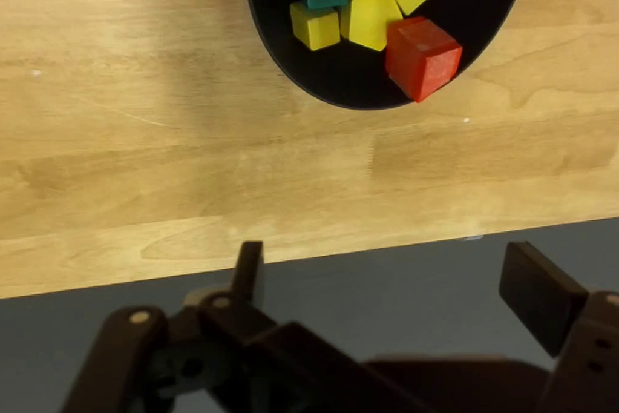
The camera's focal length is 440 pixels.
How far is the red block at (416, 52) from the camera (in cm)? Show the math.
Real span ≈ 5.4 cm
Edges: (389, 25), (446, 83)
Apparent span = √((446 - 389)² + (83 - 25)²) = 81 px
Distance = focal length × real span / apparent span = 440 × 5.4 / 81 = 29.3 cm
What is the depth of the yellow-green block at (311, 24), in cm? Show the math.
Real span ≈ 3.2 cm
Edges: (292, 27), (338, 22)
Apparent span = √((338 - 292)² + (27 - 22)²) = 46 px
Distance = focal length × real span / apparent span = 440 × 3.2 / 46 = 30.6 cm
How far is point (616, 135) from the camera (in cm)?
45.3
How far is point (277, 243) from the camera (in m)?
0.454
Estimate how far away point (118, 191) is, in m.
0.382
